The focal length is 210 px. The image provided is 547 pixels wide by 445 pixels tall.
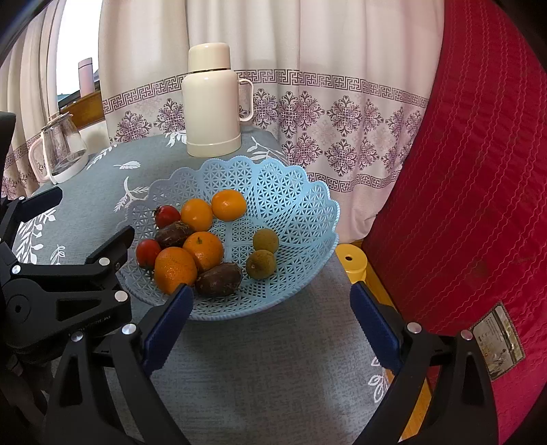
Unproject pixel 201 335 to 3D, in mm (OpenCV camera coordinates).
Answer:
(-54, 84, 140)

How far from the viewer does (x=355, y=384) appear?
0.11m

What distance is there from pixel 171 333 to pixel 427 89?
3.668 ft

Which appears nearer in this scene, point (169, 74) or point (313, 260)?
point (313, 260)

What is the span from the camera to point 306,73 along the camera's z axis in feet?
1.85

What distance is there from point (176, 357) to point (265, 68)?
0.72 metres

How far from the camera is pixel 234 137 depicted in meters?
0.42

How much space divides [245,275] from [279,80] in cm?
58.3

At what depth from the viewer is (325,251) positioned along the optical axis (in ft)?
0.49

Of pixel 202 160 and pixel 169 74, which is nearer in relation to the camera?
pixel 202 160

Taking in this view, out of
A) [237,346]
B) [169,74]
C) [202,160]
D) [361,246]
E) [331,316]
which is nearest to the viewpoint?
[237,346]

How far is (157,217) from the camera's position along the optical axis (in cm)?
20.4

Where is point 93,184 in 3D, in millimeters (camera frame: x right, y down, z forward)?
(-391, -90, 331)

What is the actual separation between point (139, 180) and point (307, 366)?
38.4 cm

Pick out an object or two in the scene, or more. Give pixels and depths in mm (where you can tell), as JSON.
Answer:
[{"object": "cream thermos jug", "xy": [213, 102], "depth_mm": 346}, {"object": "light blue lattice fruit basket", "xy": [300, 205], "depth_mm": 233}, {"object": "yellow stool", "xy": [352, 259], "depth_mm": 954}, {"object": "glass kettle", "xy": [62, 150]}]

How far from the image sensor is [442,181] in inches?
24.87

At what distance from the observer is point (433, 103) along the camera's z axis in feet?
2.01

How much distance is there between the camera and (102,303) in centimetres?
7.2
